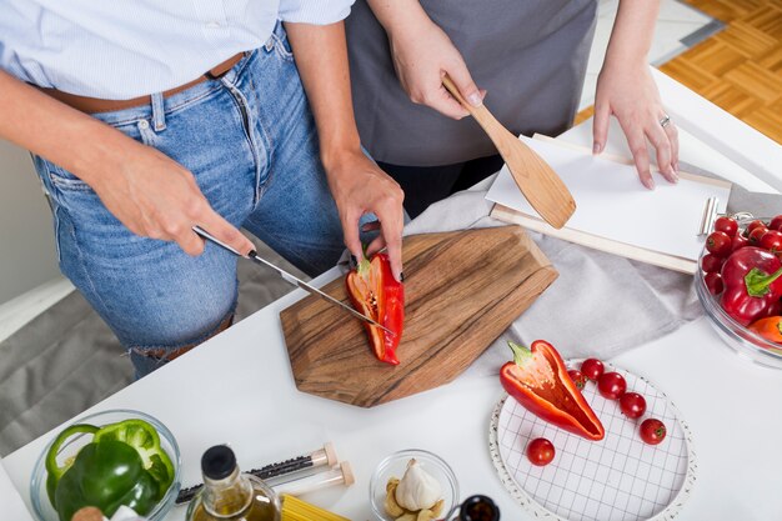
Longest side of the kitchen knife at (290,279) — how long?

26 centimetres

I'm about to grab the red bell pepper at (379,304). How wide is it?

6 centimetres

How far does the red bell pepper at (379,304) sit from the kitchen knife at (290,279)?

12 centimetres

